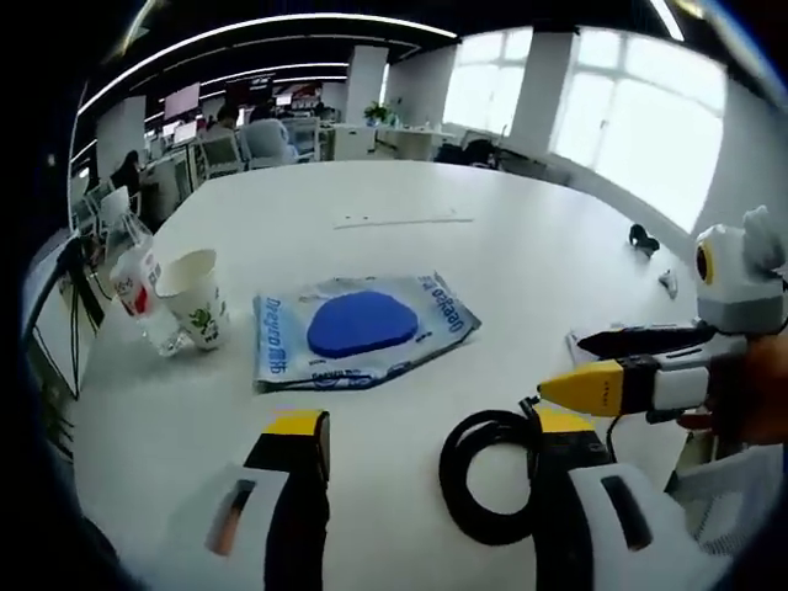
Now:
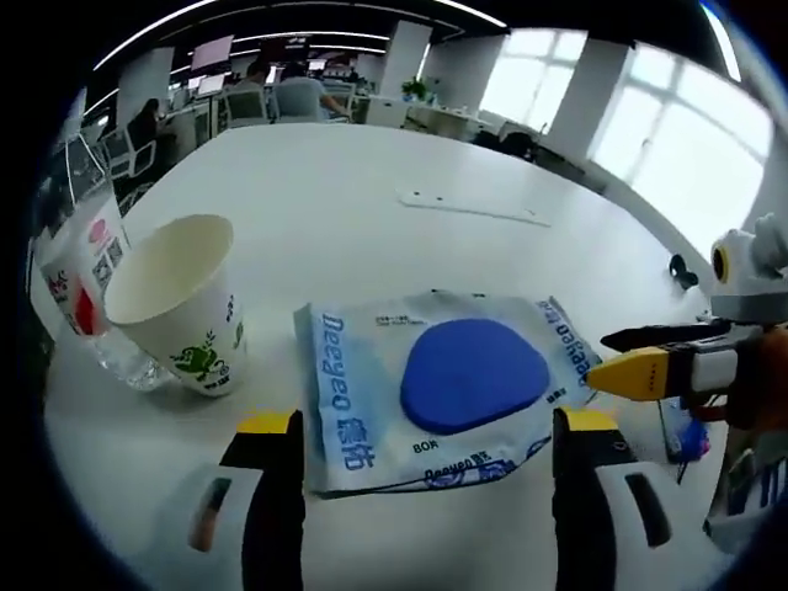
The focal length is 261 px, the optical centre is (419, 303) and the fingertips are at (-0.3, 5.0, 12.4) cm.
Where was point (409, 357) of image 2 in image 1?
[314, 317]
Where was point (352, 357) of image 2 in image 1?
[283, 319]
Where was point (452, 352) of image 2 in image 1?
[344, 313]
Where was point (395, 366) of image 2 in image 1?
[306, 321]
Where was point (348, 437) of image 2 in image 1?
[274, 357]
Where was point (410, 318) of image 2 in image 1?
[320, 296]
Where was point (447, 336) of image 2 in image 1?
[341, 304]
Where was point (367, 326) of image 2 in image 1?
[294, 303]
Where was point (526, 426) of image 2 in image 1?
[393, 356]
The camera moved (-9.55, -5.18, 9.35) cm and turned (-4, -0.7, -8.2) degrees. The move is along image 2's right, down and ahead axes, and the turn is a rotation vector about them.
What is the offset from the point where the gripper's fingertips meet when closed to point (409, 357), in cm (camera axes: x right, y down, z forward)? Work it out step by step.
In image 1: (314, 317)
Lens distortion: too large to triangulate
Depth by eye: about 15.4 cm
Right of the camera = (x - centre x) * depth / focal length = (409 - 419) * 15.4 / 261 = -0.6 cm
Down from the camera = (y - centre y) * depth / focal length = (357 - 303) * 15.4 / 261 = 3.2 cm
Offset = (right, down, depth) - fingertips = (-0.6, 3.2, 15.4) - (-0.3, 5.0, 12.4) = (-0.3, -1.8, 3.0) cm
Is that point where the fingertips would close? no
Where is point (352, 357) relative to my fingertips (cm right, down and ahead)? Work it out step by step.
In image 1: (283, 319)
Lens distortion: small
With the camera's turn undone = (283, 319) rotated by (4, 0.7, 8.2) degrees = (287, 282)
Parallax in y = 282 - 357 = -75 px
Pixels from centre = 282 - 303 = -21 px
Depth = (focal length * move down - pixels from centre * move ahead) / parallax = (261 * (-5.18) - (-21) * 9.35) / (-75) = (-1351.98 - (-196.35)) / (-75) = -1155.63 / (-75) = 15.4 cm
Right of the camera: about -4.1 cm
Down from the camera: about 3.3 cm
Offset = (right, down, depth) - fingertips = (-4.1, 3.3, 15.4) - (-0.3, 5.0, 12.4) = (-3.8, -1.7, 3.0) cm
Is that point where the fingertips would close? no
